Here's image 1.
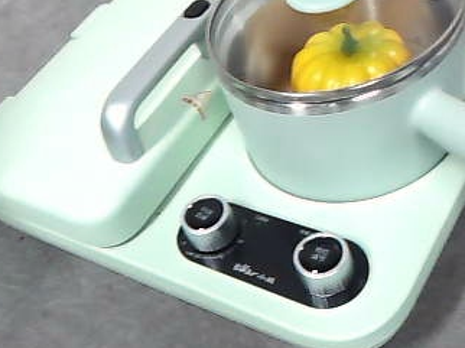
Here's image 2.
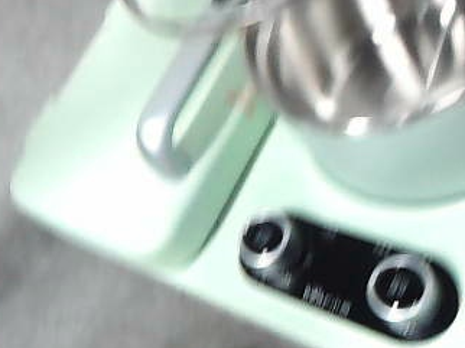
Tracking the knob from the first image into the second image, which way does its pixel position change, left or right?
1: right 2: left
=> 1
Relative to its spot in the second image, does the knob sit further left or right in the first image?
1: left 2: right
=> 1
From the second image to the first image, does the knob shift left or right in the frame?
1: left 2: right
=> 1
